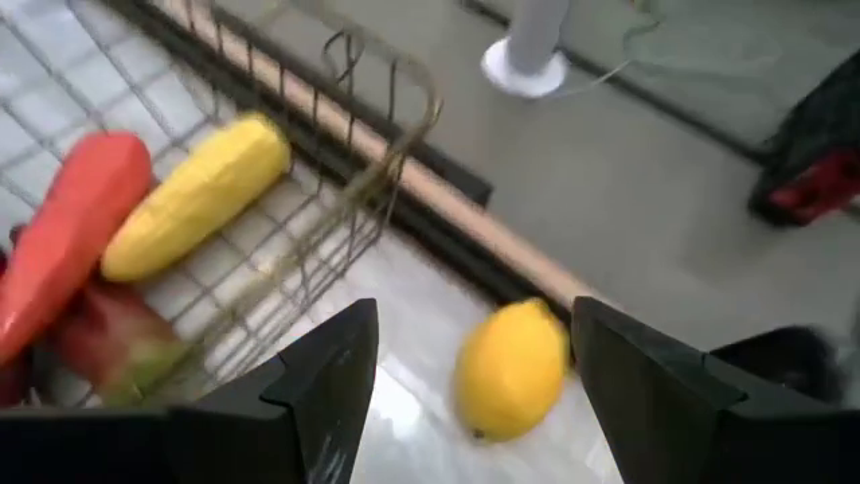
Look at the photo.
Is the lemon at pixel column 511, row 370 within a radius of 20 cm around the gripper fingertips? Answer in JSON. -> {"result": true}
